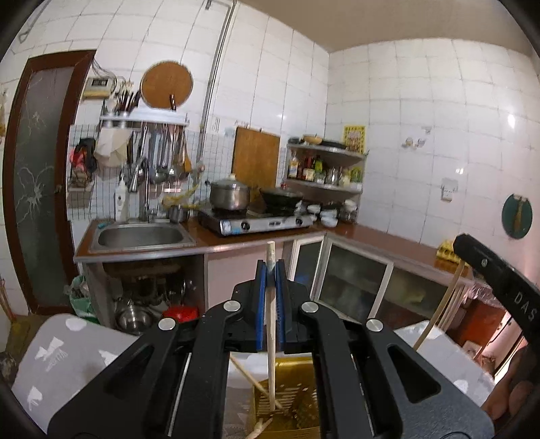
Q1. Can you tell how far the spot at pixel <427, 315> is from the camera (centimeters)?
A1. 90.7 cm

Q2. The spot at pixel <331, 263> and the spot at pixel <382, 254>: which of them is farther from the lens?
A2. the spot at pixel <331, 263>

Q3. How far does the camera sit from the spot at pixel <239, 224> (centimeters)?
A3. 109.7 cm

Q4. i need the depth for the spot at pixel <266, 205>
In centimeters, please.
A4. 158.3 cm

